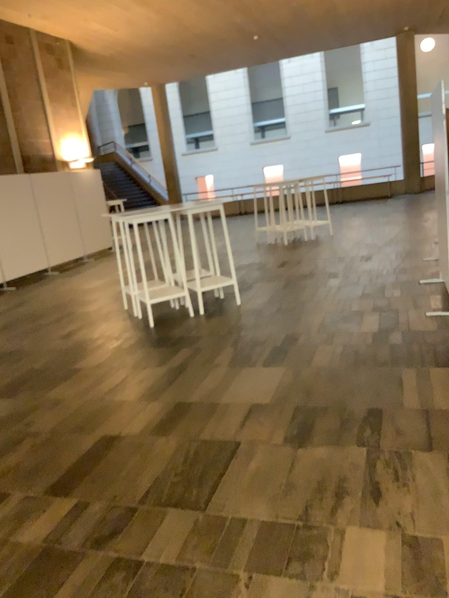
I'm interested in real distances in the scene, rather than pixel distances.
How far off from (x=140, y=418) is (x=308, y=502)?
1393 mm

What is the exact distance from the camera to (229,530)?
2.11 metres

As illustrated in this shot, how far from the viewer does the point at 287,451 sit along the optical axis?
264cm

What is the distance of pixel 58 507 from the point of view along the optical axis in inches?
95.9

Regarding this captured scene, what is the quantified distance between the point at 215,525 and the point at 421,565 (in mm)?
819

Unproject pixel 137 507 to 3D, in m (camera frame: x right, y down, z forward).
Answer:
(-0.40, 1.00, 2.34)

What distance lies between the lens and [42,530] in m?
2.27

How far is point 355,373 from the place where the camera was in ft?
11.4

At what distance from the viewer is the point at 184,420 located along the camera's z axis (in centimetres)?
314

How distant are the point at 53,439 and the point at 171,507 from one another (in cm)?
115

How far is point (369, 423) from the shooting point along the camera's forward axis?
2.81m

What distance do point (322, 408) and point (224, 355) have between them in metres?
1.31

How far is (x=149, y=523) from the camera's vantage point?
2.21 metres

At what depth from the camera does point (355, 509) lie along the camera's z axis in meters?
2.12

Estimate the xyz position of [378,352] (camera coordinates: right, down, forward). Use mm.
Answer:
(1170, 454, 3783)

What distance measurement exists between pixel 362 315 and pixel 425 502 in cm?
266

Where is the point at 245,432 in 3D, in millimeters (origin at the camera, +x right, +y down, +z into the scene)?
(128, 807, 2900)

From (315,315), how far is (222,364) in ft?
4.26
